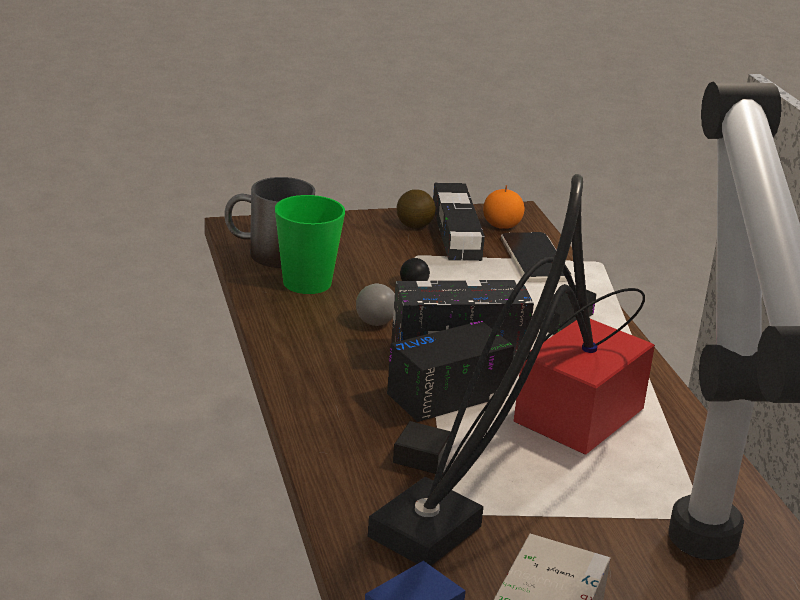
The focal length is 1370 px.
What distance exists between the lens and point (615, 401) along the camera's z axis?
1.523 m

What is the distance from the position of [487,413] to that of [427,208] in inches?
27.99

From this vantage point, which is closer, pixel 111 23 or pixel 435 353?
pixel 435 353

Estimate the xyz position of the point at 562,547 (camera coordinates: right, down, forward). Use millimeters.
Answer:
(149, 227, 1260)

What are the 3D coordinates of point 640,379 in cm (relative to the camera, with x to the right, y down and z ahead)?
(27.3, 9.0, 156.0)

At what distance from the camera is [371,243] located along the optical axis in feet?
6.385

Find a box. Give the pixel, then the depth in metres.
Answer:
[458, 222], 1.935 metres

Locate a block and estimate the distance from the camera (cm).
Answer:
(420,447), 145.4 cm

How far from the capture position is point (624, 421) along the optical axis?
1.565 m

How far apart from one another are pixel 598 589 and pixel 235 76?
3.985 meters

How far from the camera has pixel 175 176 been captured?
4.153m

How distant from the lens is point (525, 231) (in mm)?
2016

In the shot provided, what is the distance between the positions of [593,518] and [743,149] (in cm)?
42.7

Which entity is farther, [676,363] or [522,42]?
[522,42]

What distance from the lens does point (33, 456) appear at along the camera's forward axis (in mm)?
2837

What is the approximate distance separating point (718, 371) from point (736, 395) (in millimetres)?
32

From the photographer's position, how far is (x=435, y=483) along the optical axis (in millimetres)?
1355

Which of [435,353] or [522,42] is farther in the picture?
[522,42]

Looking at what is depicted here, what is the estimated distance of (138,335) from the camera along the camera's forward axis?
10.827ft
